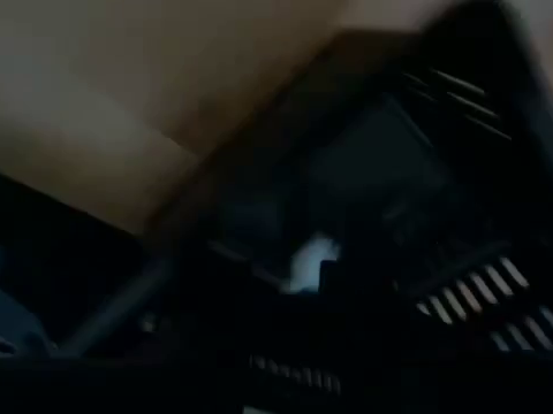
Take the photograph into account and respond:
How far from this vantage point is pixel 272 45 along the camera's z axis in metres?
0.104

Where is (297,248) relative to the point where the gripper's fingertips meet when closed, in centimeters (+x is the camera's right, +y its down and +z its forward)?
(0.5, -0.3, 4.4)

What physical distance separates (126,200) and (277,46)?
0.240 ft

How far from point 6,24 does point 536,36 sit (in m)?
0.147

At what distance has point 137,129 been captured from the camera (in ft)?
0.371

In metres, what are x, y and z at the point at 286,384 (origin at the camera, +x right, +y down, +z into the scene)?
(0.004, 0.069, 0.144)

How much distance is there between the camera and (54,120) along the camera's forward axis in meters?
0.106

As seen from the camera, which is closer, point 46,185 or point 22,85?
point 22,85

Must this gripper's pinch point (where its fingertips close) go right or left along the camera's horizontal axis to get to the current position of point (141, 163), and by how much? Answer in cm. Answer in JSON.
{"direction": "left", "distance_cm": 4.9}

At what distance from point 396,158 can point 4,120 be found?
4.94 inches

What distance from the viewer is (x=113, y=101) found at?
0.106 metres

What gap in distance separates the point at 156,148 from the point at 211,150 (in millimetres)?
18

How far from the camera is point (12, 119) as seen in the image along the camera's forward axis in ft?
0.340

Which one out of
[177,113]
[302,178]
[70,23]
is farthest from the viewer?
[302,178]

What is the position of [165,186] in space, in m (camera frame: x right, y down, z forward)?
(-0.039, -0.007, 0.129)

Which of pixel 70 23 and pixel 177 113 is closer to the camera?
pixel 70 23

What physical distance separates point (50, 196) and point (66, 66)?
4.8 cm

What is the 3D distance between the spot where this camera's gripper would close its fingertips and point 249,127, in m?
0.047

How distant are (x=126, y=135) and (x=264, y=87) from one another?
0.148ft

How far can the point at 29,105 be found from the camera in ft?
0.335

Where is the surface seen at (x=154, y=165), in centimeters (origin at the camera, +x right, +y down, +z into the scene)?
(-4.1, -1.4, 12.2)

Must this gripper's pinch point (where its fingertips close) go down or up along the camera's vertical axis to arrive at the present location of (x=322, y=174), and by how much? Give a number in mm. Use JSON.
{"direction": "up", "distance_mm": 32}

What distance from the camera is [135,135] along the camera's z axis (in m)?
0.114

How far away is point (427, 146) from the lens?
131 millimetres

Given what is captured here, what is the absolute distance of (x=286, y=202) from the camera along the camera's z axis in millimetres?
141

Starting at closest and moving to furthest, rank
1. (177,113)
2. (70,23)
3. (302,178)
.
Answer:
1. (70,23)
2. (177,113)
3. (302,178)

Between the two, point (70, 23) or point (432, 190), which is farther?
point (432, 190)
